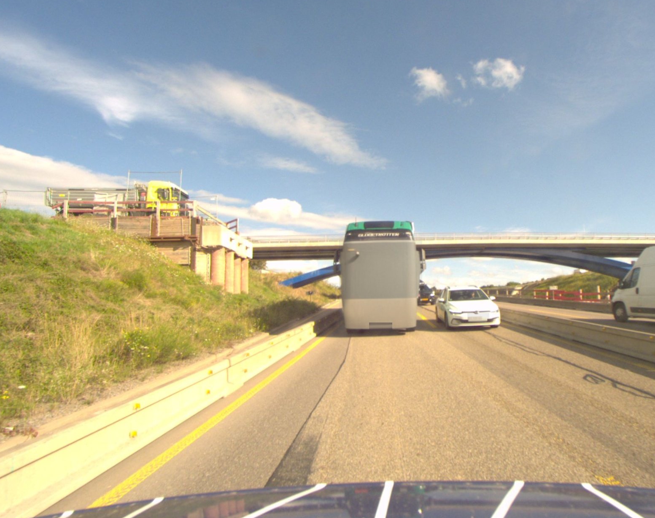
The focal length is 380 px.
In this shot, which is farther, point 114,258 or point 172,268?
point 172,268

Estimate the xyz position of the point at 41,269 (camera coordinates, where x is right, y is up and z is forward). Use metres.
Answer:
(-9.35, -0.46, 14.73)

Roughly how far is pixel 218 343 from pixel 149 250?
52.1ft

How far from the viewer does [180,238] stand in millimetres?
25719

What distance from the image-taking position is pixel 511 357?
7856 millimetres

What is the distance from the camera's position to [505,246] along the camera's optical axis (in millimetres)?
51570

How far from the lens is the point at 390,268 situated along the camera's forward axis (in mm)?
12272

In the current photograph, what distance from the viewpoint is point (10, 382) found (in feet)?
19.8

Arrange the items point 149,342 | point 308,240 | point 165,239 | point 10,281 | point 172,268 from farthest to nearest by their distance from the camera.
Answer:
point 308,240
point 165,239
point 172,268
point 10,281
point 149,342

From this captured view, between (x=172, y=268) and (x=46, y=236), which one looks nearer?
(x=46, y=236)

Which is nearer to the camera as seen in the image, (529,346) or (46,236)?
(529,346)

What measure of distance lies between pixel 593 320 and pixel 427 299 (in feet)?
49.5

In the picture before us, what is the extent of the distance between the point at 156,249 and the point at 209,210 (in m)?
7.25

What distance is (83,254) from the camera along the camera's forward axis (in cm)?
1845

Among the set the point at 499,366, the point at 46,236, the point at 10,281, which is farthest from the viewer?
the point at 46,236

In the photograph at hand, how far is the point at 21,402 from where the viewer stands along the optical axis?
229 inches

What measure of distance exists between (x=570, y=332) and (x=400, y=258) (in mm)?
5940

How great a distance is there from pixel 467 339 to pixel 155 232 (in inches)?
849

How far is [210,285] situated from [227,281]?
3.20 metres

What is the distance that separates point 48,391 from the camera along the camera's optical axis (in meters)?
6.26

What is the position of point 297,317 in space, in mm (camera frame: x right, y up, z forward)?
(-1360, -3127, 20528)

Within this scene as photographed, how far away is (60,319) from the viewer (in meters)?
12.1

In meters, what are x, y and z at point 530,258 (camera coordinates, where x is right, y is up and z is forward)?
(32.38, 0.21, 56.54)
